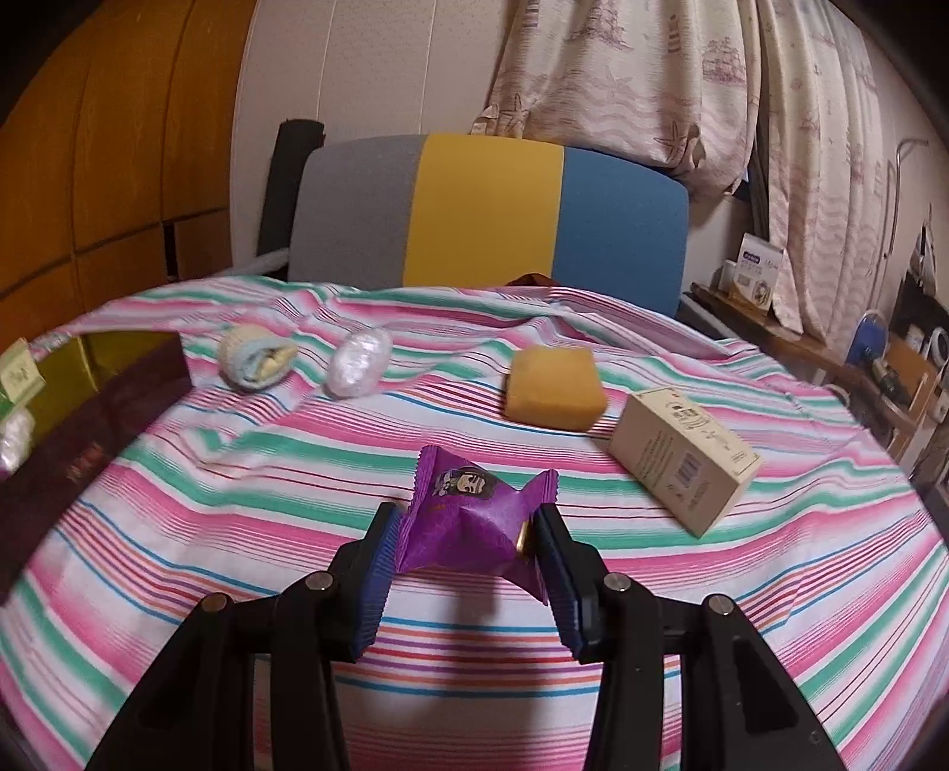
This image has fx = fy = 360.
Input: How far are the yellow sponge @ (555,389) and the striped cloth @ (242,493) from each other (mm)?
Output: about 213 mm
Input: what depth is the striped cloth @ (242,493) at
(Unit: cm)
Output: about 17.2 cm
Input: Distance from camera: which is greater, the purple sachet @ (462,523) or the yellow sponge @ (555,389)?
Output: the yellow sponge
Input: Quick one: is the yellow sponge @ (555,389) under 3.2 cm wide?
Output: no
